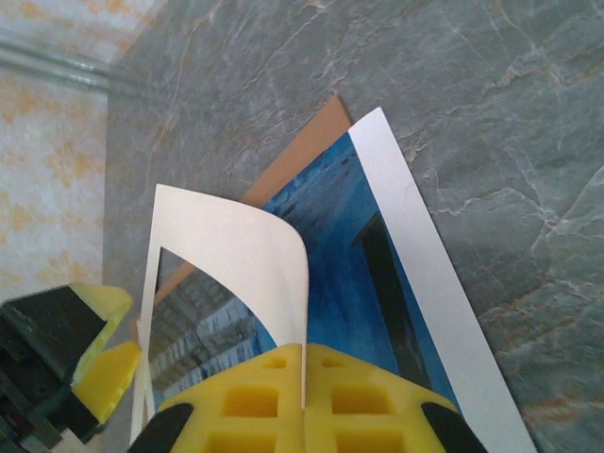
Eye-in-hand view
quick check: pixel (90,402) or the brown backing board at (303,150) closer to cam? brown backing board at (303,150)
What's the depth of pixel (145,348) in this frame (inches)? 12.6
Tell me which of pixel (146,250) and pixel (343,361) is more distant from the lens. pixel (146,250)
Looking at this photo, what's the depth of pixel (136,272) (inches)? 13.8
